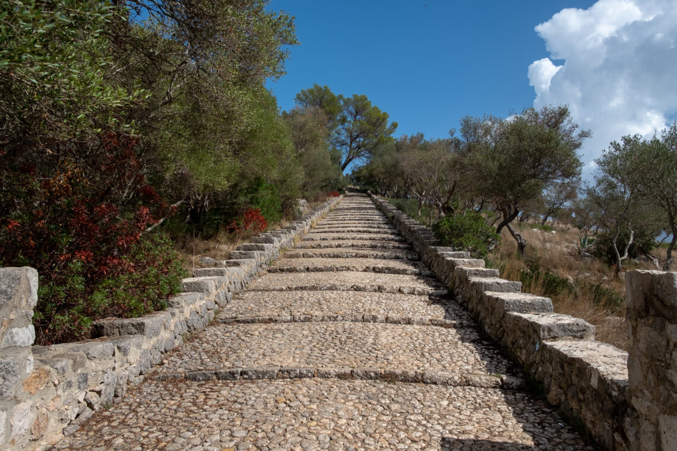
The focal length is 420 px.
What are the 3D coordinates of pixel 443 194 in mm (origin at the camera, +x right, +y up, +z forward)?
(5930, 1764, 23828)

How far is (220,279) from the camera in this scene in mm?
7090

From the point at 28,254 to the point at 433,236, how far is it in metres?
9.62

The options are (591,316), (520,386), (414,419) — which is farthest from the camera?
(591,316)

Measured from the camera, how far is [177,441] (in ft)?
10.5

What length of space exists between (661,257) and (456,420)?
73.5 ft

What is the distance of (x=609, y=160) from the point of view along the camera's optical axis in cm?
1438

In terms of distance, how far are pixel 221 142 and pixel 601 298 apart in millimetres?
8590

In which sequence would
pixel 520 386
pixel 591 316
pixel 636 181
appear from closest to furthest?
pixel 520 386, pixel 591 316, pixel 636 181

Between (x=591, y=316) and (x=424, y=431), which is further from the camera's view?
(x=591, y=316)

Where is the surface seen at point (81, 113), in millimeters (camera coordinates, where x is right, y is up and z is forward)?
(-2369, 1033, 3885)

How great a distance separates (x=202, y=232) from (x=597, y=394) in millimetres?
11521

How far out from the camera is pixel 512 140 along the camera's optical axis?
15.0 metres

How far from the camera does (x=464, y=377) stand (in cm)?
441

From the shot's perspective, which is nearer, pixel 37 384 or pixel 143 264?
pixel 37 384

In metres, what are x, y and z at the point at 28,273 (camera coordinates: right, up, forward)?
(-2.19, -0.34, 2.97)

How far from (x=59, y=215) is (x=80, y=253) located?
69 cm

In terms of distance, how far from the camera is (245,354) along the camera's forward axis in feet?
16.4

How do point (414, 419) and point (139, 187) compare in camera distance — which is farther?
point (139, 187)

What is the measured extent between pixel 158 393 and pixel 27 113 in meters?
3.06

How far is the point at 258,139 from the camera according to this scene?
11828 mm

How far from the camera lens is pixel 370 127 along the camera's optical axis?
46.2 m

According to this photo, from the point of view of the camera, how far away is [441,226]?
11.8 meters
